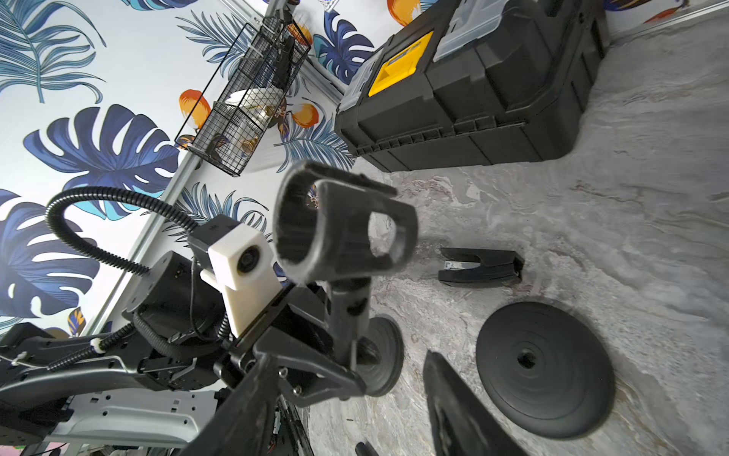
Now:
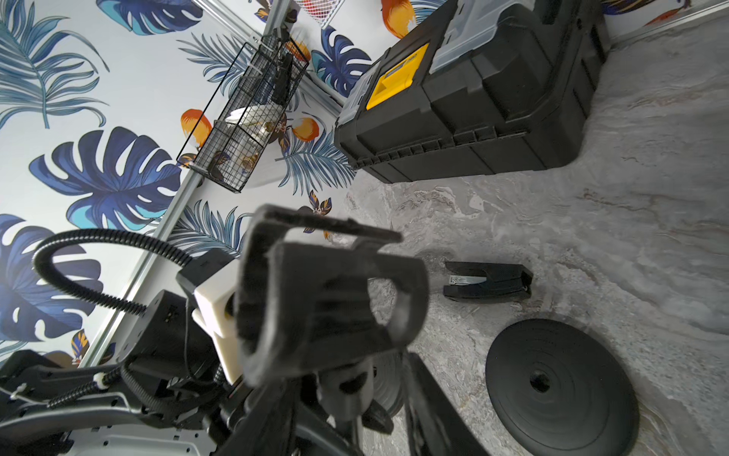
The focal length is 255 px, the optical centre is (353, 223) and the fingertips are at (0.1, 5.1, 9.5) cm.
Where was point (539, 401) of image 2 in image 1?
[525, 376]
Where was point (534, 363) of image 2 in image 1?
[522, 342]
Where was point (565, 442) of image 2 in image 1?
[546, 412]
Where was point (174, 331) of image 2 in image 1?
[181, 289]
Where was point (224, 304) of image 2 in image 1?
[237, 258]
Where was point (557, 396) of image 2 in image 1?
[541, 372]
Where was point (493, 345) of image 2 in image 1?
[484, 327]
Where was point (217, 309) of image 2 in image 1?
[232, 263]
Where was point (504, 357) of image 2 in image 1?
[494, 337]
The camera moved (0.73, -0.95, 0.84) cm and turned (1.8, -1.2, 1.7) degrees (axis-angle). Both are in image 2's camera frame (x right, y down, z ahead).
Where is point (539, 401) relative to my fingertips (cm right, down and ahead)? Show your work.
In image 1: (525, 376)
Lens distortion: small, but non-square pixels can throw off triangulation
Estimated depth ≈ 24.7 cm
Right of the camera ≈ 18.1 cm
Down from the camera ≈ 16.1 cm
Offset = (right, down, depth) - fingertips = (18.1, 16.1, 24.7) - (0.1, 5.1, 9.5) = (18.0, 11.0, 15.2) cm
Is that point where the fingertips would close? no
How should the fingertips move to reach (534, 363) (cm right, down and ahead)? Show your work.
In image 1: (522, 342)
Lens distortion: small, but non-square pixels can throw off triangulation
Estimated depth ≈ 25.8 cm
Right of the camera ≈ 18.4 cm
Down from the camera ≈ 13.2 cm
Offset = (right, down, depth) - fingertips = (18.4, 13.2, 25.8) - (0.1, 5.1, 9.5) = (18.3, 8.1, 16.3) cm
Is that point where the fingertips would close? no
